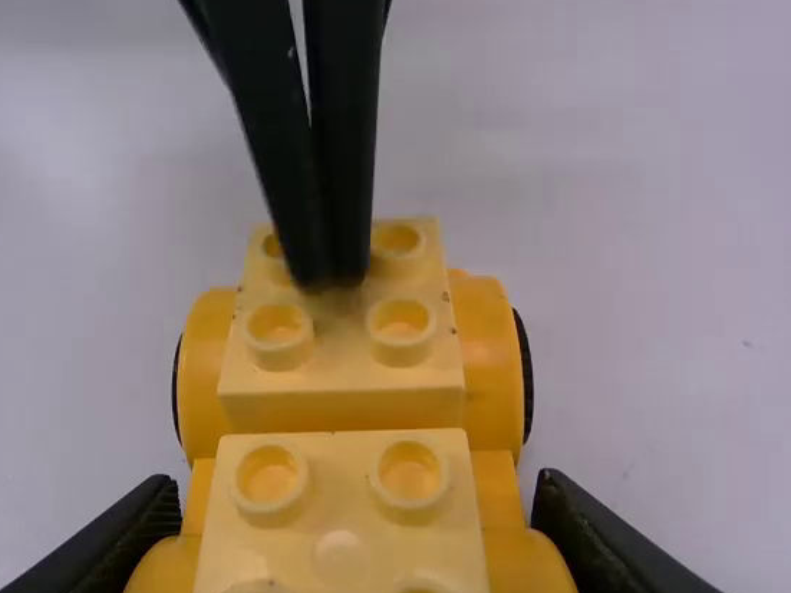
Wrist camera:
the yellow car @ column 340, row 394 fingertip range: 3.4 centimeters.
